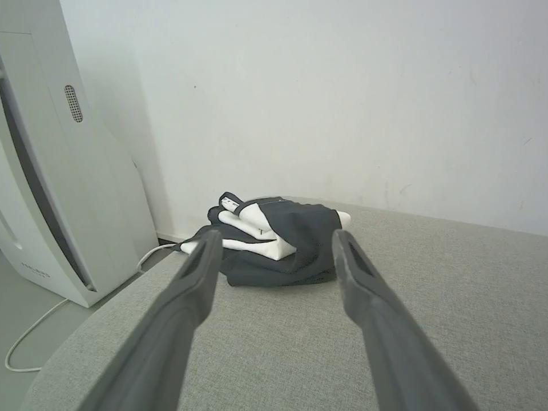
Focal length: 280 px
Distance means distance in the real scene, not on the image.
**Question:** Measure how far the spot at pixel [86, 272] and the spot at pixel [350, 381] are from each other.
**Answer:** ~0.846 m

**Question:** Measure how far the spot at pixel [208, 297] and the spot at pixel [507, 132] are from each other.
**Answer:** ~0.645 m

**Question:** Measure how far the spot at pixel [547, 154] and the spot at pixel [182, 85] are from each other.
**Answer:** ~0.855 m

